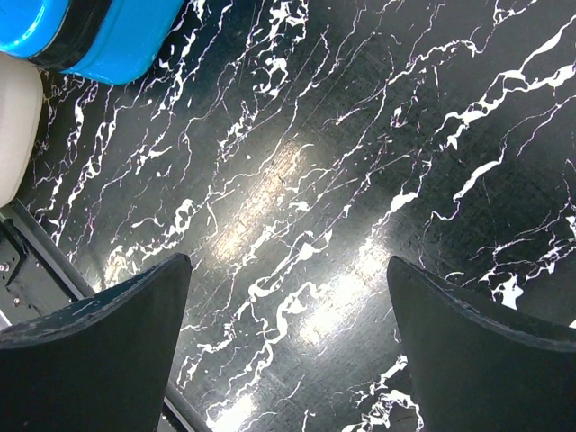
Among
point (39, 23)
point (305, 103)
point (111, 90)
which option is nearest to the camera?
point (39, 23)

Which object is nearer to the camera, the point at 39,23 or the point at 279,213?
the point at 39,23

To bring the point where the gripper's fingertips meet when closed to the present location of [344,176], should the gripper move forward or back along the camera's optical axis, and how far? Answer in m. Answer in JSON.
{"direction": "forward", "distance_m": 0.207}

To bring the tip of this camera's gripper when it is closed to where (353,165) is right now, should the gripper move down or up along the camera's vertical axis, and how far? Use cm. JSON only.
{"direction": "up", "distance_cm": 7.4}

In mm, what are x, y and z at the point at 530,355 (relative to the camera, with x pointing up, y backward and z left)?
(-23, -60, -41)

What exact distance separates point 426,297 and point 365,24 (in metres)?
0.317

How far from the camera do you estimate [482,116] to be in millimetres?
309

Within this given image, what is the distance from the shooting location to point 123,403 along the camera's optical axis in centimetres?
9.1

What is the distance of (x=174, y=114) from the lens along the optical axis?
423mm

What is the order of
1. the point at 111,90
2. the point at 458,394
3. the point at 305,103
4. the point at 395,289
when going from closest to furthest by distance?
the point at 458,394, the point at 395,289, the point at 305,103, the point at 111,90

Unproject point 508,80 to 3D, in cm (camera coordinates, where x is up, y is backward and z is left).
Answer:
(12.0, -30.1, -18.7)

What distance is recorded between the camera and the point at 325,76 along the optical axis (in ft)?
1.169

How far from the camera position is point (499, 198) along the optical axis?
1.013ft

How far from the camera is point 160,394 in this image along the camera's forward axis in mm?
117

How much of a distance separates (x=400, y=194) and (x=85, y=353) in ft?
1.007

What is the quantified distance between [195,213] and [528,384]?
0.393 m

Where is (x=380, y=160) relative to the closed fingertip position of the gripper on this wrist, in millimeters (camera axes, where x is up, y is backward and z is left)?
(77, -193, -88)

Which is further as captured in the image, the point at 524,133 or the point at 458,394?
the point at 524,133

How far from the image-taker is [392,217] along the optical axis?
1.120 ft

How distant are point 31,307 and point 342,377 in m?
0.477

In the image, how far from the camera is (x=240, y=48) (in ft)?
1.270

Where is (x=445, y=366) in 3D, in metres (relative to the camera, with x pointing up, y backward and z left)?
(-0.041, -0.098, -0.043)

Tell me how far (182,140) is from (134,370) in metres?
0.362

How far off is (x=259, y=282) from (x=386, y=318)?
141mm

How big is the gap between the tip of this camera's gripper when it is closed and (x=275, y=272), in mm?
242

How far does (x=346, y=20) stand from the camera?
0.345 metres

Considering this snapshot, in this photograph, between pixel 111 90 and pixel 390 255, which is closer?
pixel 390 255
